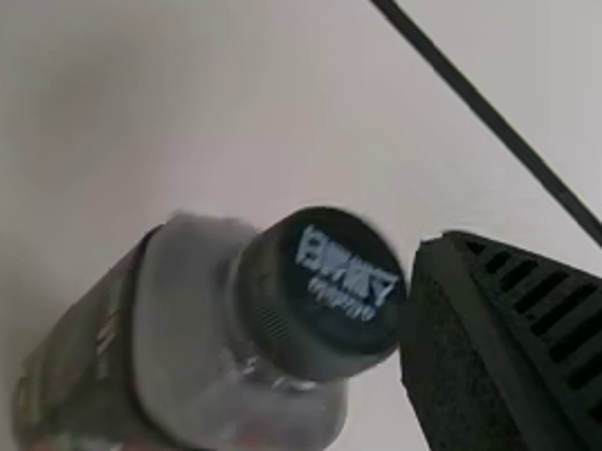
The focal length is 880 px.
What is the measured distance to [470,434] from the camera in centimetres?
10.1

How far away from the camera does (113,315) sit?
0.785 feet

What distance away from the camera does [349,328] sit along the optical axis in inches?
8.27

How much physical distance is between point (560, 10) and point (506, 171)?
164 millimetres

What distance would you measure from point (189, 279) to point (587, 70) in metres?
0.459

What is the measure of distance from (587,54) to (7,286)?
0.446 meters

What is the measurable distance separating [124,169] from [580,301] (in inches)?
11.70

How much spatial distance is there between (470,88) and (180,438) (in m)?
0.365

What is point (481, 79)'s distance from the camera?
0.549 meters

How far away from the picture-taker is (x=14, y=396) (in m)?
0.315

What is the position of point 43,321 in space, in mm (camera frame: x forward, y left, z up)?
(332, 100, -38)

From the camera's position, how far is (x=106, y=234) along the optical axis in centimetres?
36.2

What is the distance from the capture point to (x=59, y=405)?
272 mm

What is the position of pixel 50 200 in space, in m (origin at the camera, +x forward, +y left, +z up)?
(0.352, 0.104, 0.010)

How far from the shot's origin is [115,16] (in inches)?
16.02

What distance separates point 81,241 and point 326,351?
17.7 cm

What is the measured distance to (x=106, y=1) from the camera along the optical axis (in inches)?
16.02

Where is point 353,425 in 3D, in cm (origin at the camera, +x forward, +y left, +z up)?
(40.1, -2.1, -8.8)
